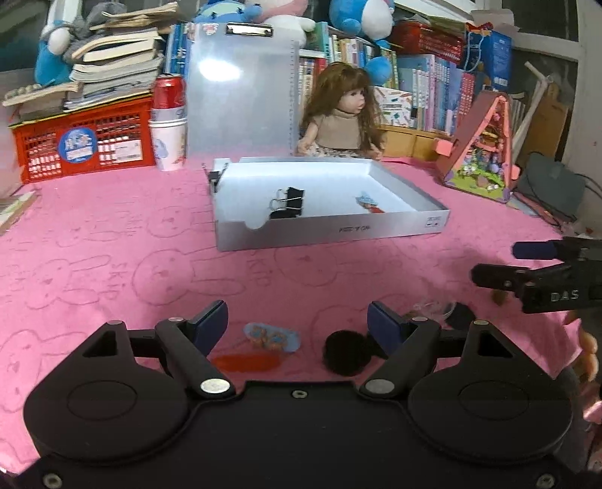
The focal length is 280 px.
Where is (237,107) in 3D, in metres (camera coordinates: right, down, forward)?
(-0.118, -0.250, 0.491)

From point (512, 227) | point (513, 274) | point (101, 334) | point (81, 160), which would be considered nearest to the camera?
point (101, 334)

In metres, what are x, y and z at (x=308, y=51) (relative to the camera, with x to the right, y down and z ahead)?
(0.021, -0.403, 0.516)

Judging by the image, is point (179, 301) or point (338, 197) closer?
point (179, 301)

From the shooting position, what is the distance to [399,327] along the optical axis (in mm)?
99

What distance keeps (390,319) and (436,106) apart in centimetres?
77.6

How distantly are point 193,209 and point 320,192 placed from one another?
187mm

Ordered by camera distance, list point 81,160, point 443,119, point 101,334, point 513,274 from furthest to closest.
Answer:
point 443,119
point 81,160
point 513,274
point 101,334

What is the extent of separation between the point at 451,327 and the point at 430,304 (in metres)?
0.032

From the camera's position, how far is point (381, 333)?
0.379ft

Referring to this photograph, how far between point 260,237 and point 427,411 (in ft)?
0.781

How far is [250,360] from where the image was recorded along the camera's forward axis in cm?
16.8

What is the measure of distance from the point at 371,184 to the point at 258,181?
0.198 m

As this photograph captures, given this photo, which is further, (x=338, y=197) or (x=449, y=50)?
(x=449, y=50)

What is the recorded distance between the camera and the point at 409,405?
1.98 inches

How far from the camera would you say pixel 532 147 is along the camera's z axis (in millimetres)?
621

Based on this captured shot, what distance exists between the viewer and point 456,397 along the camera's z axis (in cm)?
4.9

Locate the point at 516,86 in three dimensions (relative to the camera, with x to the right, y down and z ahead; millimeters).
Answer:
(735, -509, 628)

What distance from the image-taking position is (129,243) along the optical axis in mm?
265

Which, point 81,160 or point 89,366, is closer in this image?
point 89,366

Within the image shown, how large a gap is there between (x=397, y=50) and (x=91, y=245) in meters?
0.854

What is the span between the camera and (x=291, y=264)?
265 mm

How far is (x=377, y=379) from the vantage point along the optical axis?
0.062 meters
